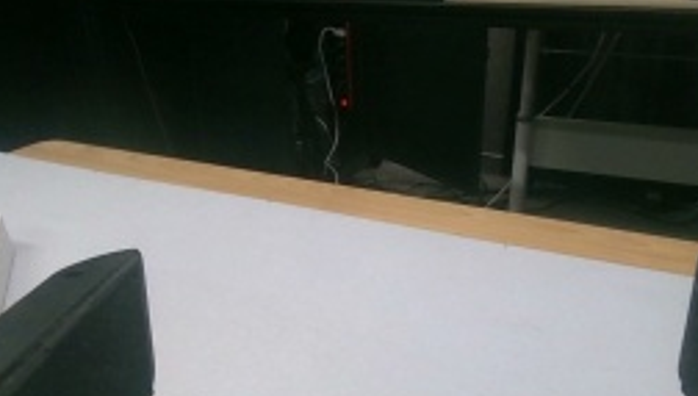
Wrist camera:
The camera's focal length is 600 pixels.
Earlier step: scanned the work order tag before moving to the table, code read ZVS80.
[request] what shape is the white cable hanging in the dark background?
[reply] It's a thin, wavy line that curves over at the top.
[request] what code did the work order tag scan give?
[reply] ZVS80
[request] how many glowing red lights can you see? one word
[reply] One
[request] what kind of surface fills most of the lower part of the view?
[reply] pale white tabletop
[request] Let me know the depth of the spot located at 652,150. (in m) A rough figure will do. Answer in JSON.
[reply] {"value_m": 1.7}
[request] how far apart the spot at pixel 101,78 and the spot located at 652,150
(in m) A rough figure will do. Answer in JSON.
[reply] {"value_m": 1.5}
